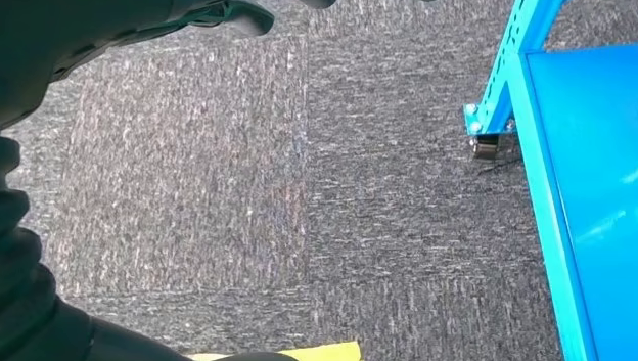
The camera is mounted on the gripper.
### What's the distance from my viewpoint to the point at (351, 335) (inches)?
9.8 inches

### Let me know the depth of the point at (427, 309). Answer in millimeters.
249 millimeters

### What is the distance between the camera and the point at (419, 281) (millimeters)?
255 millimeters

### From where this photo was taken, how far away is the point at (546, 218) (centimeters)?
16.5 centimeters

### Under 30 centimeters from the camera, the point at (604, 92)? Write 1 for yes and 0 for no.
1

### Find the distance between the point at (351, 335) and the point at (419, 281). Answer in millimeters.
50 millimeters

